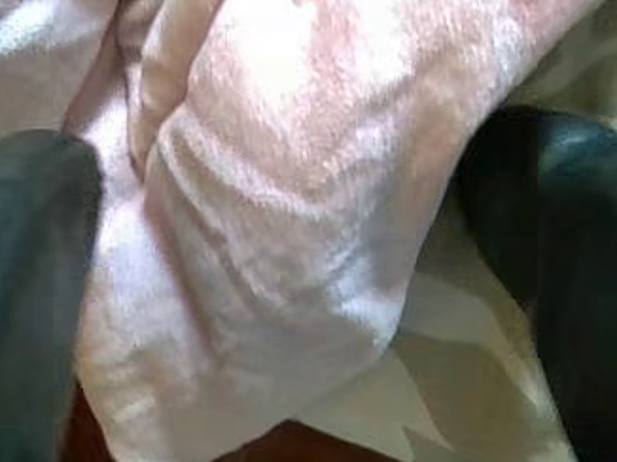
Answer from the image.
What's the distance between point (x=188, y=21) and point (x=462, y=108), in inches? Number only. 1.5
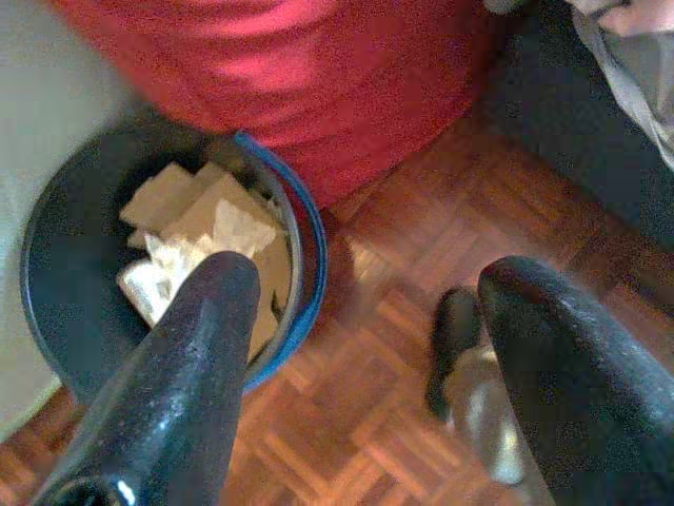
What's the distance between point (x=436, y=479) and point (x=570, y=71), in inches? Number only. 22.1
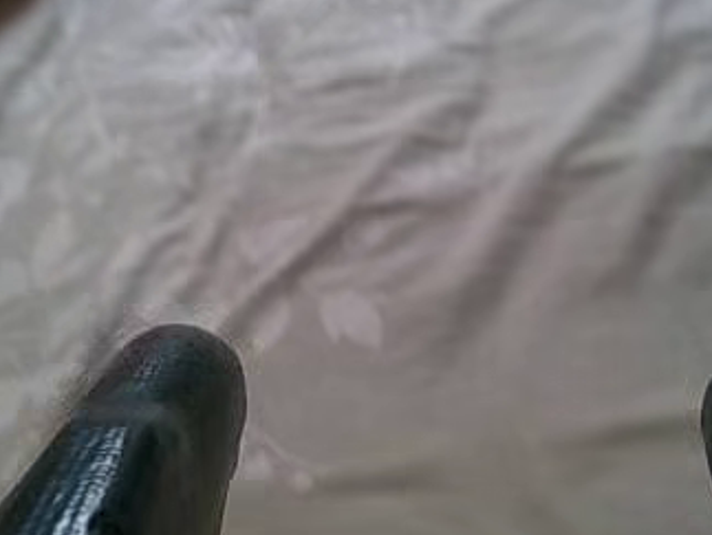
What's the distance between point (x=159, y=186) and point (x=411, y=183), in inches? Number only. 5.9
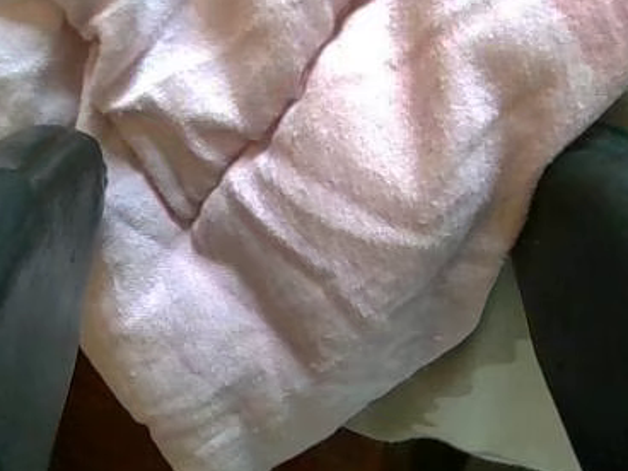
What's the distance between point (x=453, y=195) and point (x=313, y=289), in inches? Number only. 0.9
